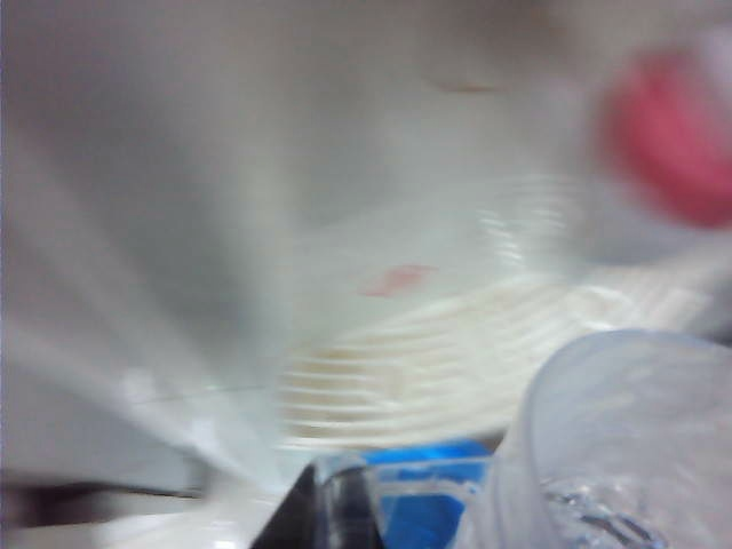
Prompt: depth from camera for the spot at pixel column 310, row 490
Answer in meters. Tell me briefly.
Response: The camera is separated from the spot at pixel column 310, row 490 by 0.09 meters.

